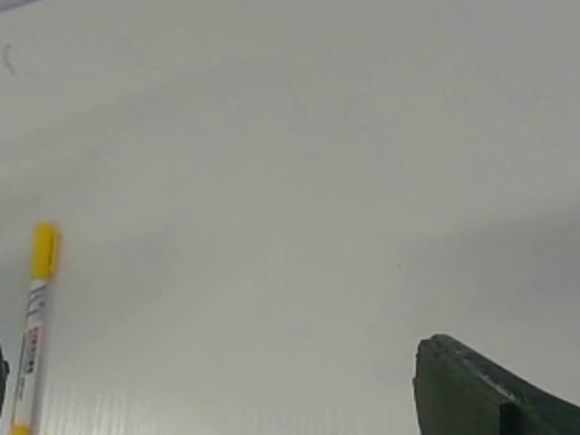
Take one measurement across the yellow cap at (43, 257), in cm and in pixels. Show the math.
Real size ≈ 3.7 cm
Opposite edges: (41, 277), (49, 222)
Size in pixels = √((49 - 41)² + (277 - 222)²) = 56 px
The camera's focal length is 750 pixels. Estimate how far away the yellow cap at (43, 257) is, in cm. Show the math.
Distance from the camera = focal length · real size / size in pixels = 750 · 3.7 / 56 = 49.6 cm
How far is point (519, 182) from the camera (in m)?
0.39
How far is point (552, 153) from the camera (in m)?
0.40
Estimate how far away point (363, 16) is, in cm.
48.4
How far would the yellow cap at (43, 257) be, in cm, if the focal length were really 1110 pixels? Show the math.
Distance from the camera = focal length · real size / size in pixels = 1110 · 3.7 / 56 = 73.3 cm
